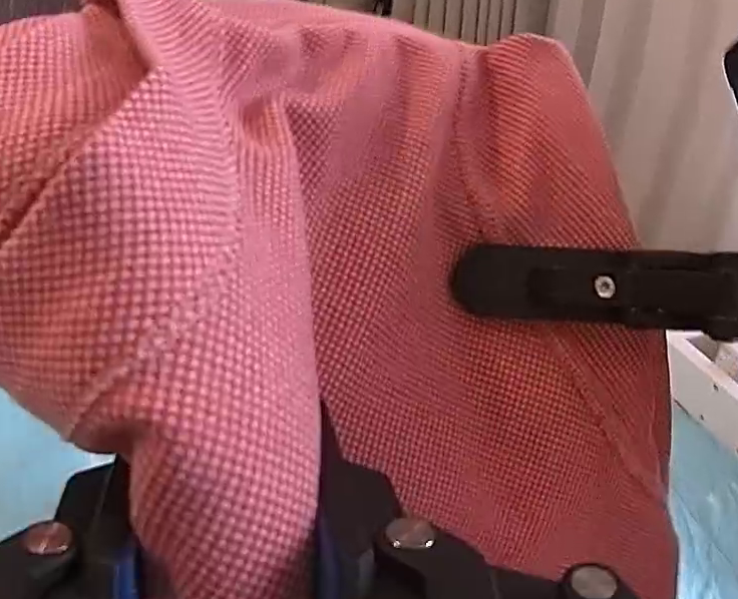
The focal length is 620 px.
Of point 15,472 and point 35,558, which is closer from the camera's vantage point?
point 35,558

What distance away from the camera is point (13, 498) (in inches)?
10.47

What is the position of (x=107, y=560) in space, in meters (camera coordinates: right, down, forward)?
(-0.032, 0.035, 0.070)

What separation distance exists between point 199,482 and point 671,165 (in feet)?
3.667

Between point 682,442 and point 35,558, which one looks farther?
point 682,442

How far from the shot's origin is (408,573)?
0.076 m

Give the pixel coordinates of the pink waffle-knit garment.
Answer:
(252,232)

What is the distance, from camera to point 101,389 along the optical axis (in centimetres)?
7.8

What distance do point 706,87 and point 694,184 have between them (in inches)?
6.81

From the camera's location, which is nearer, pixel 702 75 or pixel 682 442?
pixel 682 442

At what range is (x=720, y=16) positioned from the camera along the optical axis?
2.697ft

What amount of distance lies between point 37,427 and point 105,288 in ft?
0.926

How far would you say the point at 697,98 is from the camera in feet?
3.003

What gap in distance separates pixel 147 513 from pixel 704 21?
1089mm

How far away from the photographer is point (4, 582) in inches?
2.38

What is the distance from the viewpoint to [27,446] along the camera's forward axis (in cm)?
29.5

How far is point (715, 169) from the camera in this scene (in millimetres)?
945

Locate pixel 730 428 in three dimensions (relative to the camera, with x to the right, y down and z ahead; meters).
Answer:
(0.337, 0.116, 0.487)
